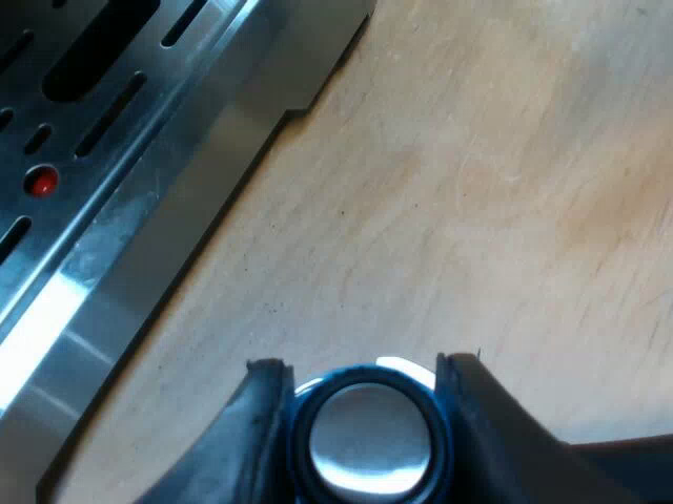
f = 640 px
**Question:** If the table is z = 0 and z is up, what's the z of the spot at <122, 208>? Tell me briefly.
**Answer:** Its height is 1.9 inches.

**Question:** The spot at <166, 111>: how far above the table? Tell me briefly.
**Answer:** Its height is 2.1 inches.

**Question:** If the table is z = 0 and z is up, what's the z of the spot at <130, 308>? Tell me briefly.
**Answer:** It's 0.9 inches up.

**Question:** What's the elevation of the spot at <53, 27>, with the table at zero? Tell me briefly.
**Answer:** It's 2.1 inches up.

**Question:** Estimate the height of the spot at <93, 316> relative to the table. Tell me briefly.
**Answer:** Its height is 1.4 inches.

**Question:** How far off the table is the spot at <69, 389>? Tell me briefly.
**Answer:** It's 1.0 inches up.

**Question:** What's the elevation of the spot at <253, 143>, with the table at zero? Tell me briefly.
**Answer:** It's 0.6 inches up.

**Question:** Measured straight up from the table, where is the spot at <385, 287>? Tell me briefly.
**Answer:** Its height is 0.0 inches.

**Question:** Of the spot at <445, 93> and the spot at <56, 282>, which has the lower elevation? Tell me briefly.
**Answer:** It's the spot at <445, 93>.

